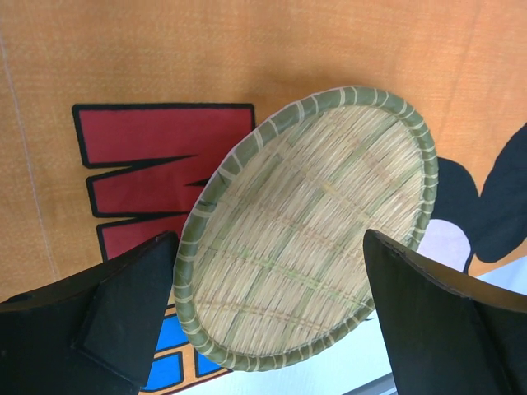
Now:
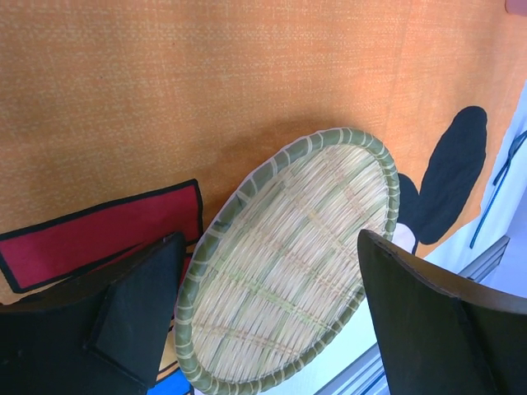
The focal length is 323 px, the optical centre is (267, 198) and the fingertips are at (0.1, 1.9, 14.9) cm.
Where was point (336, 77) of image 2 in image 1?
[402, 38]
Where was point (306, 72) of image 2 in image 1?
[372, 24]
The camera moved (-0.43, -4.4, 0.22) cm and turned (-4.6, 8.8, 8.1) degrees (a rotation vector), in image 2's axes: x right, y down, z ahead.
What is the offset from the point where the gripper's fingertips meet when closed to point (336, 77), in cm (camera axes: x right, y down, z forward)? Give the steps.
In image 1: (402, 38)
Lens distortion: small
Without the rotation = (402, 38) rotated by (4.6, -8.8, -8.1) degrees = (327, -2)
Shift in y = -2 - 77 = -79 px
Pixels from centre = -2 - 198 = -200 px
Depth = (focal length * move down - pixels from centre * move ahead) / shift = (323 * (-4.4) - (-200) * 0.22) / (-79) = (-1421.2 - (-44)) / (-79) = -1377.2 / (-79) = 17.4 cm
Right of the camera = (x - centre x) * depth / focal length = (336 - 267) * 17.4 / 323 = 3.7 cm
Down from the camera = (y - centre y) * depth / focal length = (77 - 198) * 17.4 / 323 = -6.5 cm
Offset = (right, down, depth) - fingertips = (3.7, -6.5, 17.4) - (0.1, 1.9, 14.9) = (3.6, -8.4, 2.5) cm
Between the fingers? no
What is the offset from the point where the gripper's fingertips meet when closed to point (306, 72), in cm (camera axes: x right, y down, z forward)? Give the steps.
In image 1: (372, 24)
Lens distortion: small
Without the rotation = (372, 24) rotated by (4.6, -8.8, -8.1) degrees = (296, -15)
Shift in y = -15 - 72 = -87 px
Pixels from centre = -15 - 198 = -213 px
Depth = (focal length * move down - pixels from centre * move ahead) / shift = (323 * (-4.4) - (-213) * 0.22) / (-87) = (-1421.2 - (-46.86)) / (-87) = -1374.34 / (-87) = 15.8 cm
Right of the camera = (x - centre x) * depth / focal length = (306 - 267) * 15.8 / 323 = 1.9 cm
Down from the camera = (y - centre y) * depth / focal length = (72 - 198) * 15.8 / 323 = -6.2 cm
Offset = (right, down, depth) - fingertips = (1.9, -6.2, 15.8) - (0.1, 1.9, 14.9) = (1.8, -8.1, 0.9) cm
Between the fingers? no
